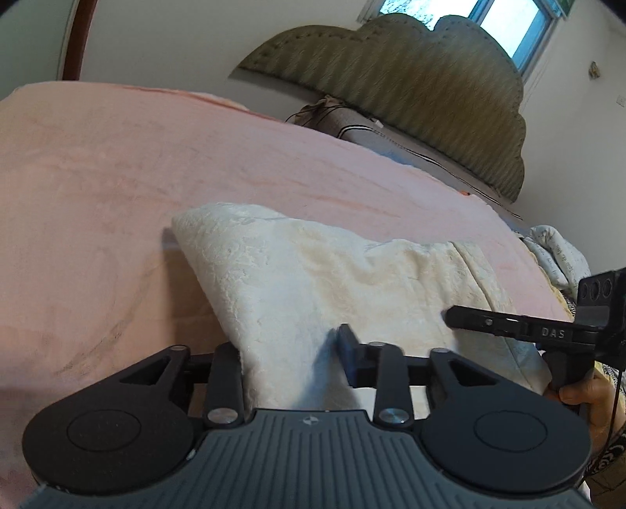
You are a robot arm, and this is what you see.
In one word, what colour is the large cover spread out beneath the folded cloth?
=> Pink
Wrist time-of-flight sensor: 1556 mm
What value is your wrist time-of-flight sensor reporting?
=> My wrist time-of-flight sensor is reporting 1556 mm.
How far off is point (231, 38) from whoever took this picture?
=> 89.9cm
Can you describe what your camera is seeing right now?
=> My black gripper is in front of a folded cream cloth lying on a pink cover, with a scalloped headboard and a window behind it.
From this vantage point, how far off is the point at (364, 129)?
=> 95.1cm
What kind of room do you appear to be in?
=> A bedroom
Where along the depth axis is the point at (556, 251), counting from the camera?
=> 83.8cm
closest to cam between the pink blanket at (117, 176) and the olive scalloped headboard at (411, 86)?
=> the pink blanket
